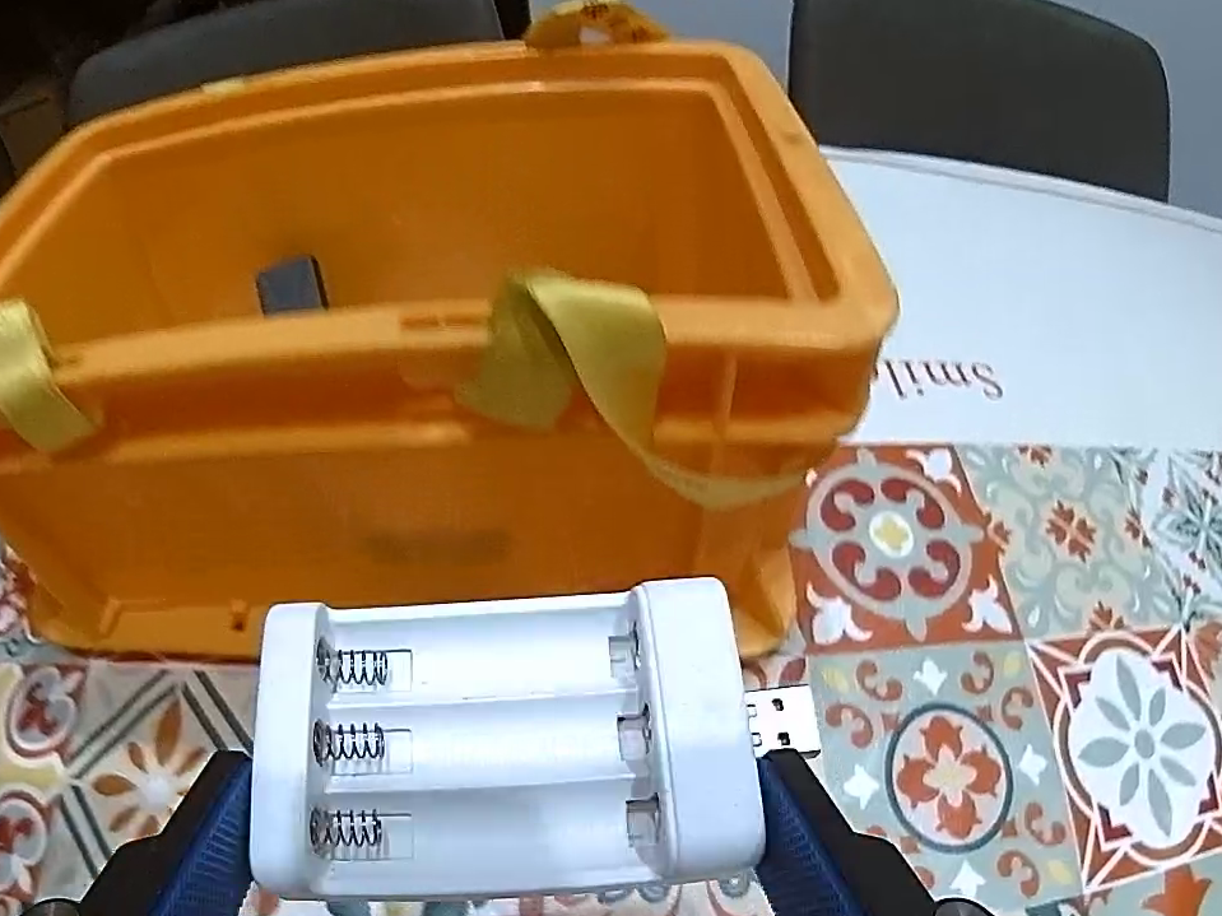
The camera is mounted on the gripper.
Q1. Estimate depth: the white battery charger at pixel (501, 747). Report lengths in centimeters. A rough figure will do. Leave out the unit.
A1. 12

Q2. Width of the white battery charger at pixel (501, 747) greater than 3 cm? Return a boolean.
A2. True

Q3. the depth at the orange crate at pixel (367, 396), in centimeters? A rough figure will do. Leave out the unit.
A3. 17

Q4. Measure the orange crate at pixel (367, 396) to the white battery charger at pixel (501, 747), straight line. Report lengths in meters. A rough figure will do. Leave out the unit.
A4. 0.09

